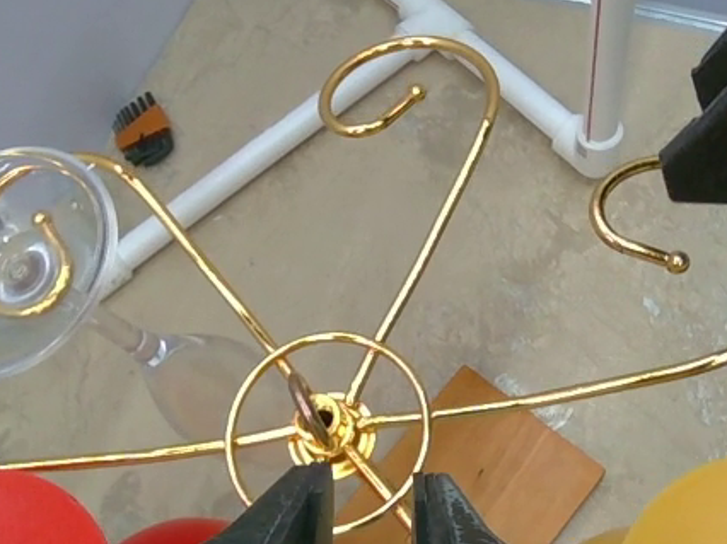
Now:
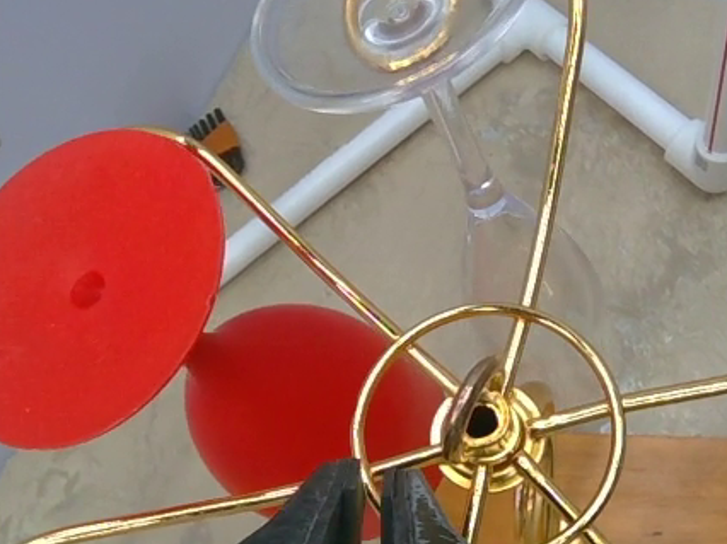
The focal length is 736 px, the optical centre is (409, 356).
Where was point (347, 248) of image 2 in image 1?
[271, 220]
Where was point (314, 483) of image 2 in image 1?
on the gripper
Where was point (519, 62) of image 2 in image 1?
[428, 61]
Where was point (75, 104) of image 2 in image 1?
[13, 79]
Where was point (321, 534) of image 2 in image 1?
on the gripper
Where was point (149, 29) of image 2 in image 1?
[84, 13]
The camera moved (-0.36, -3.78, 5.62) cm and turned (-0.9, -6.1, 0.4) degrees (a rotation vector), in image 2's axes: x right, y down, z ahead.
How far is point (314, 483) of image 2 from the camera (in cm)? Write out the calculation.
Same point in image 1: it moves with the camera, so can't triangulate
Depth by eye ≈ 12.2 cm
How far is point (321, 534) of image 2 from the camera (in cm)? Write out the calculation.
Same point in image 1: it moves with the camera, so can't triangulate
Depth by eye ≈ 10.2 cm
